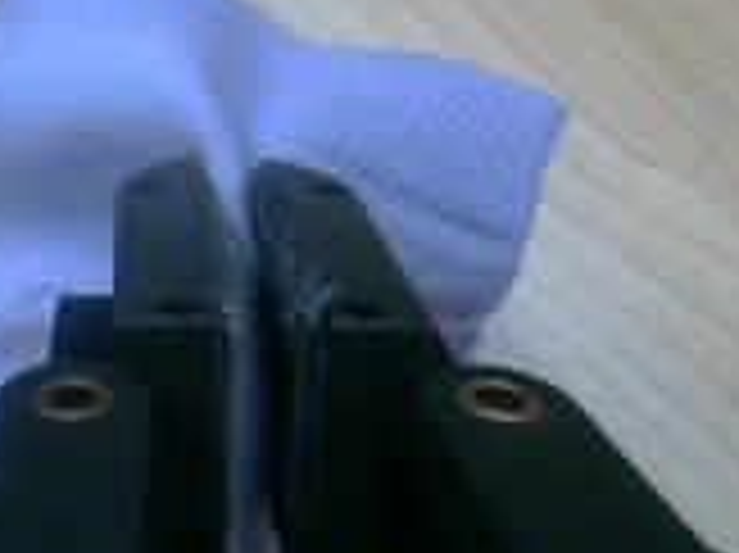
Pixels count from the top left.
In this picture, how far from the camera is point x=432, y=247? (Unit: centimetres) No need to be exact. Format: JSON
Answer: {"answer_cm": 10}
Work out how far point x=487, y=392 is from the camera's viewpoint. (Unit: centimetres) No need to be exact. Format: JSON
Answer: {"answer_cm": 8}
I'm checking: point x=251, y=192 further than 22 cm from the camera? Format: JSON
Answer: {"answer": false}
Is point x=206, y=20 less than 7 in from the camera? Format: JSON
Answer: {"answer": true}
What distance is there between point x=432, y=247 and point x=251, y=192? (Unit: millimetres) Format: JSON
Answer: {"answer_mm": 19}
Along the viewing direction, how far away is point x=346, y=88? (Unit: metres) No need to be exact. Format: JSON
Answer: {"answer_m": 0.10}
